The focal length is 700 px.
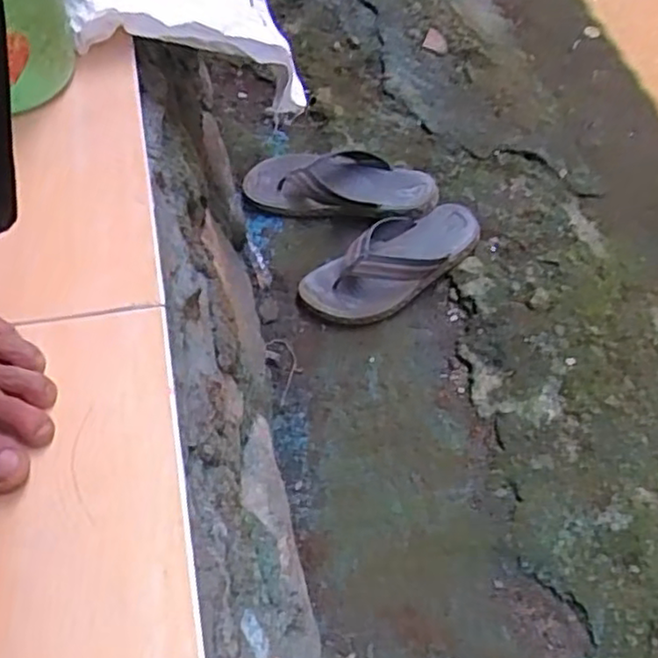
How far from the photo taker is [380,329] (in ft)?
3.18

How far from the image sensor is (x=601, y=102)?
129.7 centimetres

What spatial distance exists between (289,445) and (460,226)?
1.356 ft

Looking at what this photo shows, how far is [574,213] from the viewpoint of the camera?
1101 mm

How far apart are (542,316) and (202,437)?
0.64 m

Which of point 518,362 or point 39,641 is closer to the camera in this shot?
point 39,641

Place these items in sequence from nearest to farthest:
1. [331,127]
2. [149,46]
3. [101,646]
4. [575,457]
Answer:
1. [101,646]
2. [149,46]
3. [575,457]
4. [331,127]

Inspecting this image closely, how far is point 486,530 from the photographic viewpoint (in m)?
0.83

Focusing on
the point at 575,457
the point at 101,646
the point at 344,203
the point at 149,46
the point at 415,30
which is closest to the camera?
the point at 101,646

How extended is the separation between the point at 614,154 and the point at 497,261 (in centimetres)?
40.4

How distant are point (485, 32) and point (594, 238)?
58.4 centimetres

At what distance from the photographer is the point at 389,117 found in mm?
1187

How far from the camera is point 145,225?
500mm

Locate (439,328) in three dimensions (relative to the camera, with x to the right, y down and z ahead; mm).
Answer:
(155, -1, 984)

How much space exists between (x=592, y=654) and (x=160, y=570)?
592 mm

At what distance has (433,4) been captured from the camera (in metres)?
1.35

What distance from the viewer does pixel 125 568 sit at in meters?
0.37

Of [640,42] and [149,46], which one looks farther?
[640,42]

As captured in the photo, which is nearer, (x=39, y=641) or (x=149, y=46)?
(x=39, y=641)

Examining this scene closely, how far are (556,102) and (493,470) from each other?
0.75 meters

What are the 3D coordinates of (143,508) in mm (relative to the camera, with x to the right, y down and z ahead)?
(-103, 99, 385)

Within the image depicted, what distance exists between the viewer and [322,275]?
3.234 feet

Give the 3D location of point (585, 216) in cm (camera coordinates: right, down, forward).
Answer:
(40.7, -17.9, 110.5)
